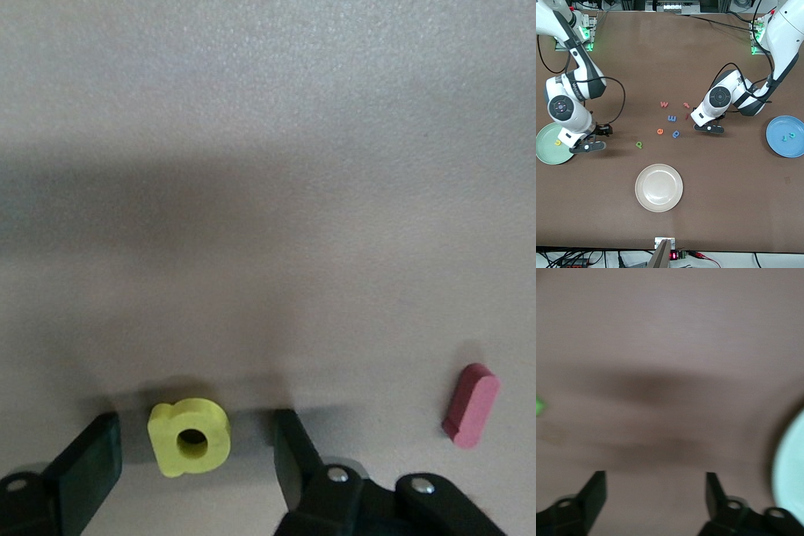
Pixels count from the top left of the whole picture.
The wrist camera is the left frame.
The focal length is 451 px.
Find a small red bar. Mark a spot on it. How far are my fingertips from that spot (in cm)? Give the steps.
Where the fingertips would meet: at (196, 432), depth: about 16.4 cm
Small red bar: at (472, 404), depth: about 14.5 cm
Ahead = object depth - fingertip depth = 14.5 - 16.4 = -1.9 cm
Right of the fingertips: about 9.1 cm
Down from the fingertips: about -1.6 cm
Total distance = sqrt(ahead^2 + right^2 + down^2) = sqrt((-1.9)^2 + 9.1^2 + (-1.6)^2) = 9.4 cm
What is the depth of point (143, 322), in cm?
13.9
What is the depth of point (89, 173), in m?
0.124
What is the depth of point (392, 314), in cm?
14.0
